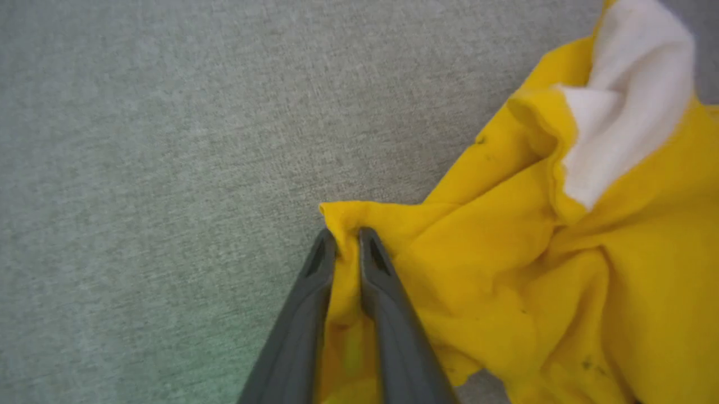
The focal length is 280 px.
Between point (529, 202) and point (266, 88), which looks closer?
point (529, 202)

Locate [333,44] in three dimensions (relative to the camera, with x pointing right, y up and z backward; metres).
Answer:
(-0.010, 0.065, -0.118)

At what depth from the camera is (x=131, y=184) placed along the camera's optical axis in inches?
3.92

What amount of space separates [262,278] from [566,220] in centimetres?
9.7

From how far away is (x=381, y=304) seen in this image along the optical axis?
2.66 inches

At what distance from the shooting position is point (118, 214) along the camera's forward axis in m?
0.097

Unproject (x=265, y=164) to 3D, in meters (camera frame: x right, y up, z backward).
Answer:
(-0.034, 0.012, -0.104)

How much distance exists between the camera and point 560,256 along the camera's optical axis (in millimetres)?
86

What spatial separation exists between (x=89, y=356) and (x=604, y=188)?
0.170 m

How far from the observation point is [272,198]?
101 millimetres

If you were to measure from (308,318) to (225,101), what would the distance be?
0.293 feet

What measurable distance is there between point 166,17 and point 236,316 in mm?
130

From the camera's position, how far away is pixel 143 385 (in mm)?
88

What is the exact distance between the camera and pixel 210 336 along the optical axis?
92 millimetres

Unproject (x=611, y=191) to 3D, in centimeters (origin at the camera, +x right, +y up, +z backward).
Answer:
(7.7, 0.1, -8.1)

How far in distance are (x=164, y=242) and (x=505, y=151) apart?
0.396 ft

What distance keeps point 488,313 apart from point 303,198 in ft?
0.231

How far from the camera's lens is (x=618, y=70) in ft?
0.251

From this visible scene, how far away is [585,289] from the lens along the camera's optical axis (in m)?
0.080

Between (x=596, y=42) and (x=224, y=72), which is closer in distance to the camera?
(x=596, y=42)
